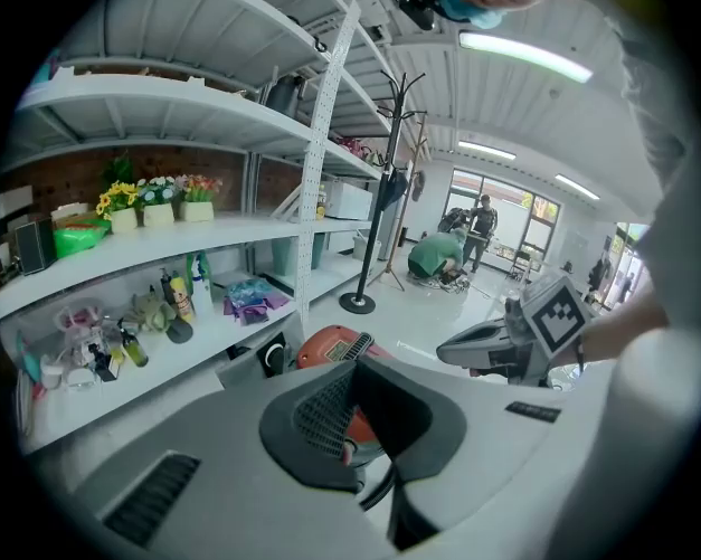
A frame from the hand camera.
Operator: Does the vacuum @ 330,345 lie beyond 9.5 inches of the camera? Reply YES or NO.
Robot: YES.
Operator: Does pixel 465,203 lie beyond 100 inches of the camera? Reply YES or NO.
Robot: YES.
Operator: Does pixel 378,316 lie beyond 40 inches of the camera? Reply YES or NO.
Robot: YES.
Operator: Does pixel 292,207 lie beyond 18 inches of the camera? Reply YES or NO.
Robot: YES.
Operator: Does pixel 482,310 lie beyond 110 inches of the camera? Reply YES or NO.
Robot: NO.
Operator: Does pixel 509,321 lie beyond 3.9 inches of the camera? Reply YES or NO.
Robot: YES.
